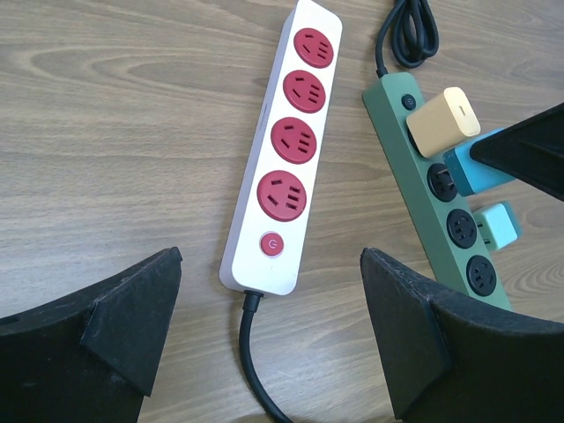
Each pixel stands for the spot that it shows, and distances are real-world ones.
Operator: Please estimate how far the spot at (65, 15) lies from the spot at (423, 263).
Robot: 0.341 m
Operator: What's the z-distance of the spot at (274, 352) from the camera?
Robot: 0.240 m
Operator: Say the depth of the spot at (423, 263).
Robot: 0.317 m
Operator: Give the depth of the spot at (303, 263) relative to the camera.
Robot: 0.265 m
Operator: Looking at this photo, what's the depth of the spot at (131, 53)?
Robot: 0.246 m
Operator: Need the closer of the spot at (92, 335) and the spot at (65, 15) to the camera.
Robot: the spot at (92, 335)
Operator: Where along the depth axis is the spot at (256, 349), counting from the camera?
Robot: 0.235 m
